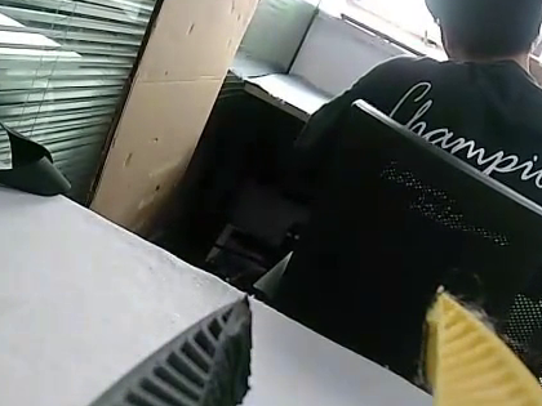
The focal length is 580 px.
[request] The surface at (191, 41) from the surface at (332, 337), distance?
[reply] about 31.4 inches
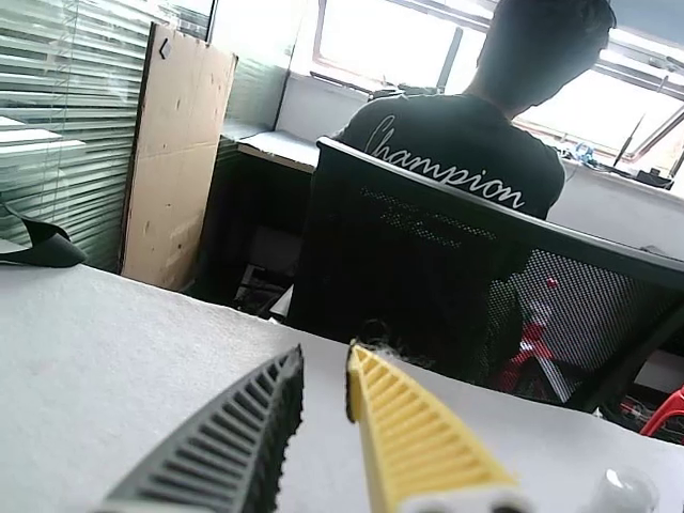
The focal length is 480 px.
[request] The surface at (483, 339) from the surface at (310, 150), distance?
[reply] about 62.7 inches
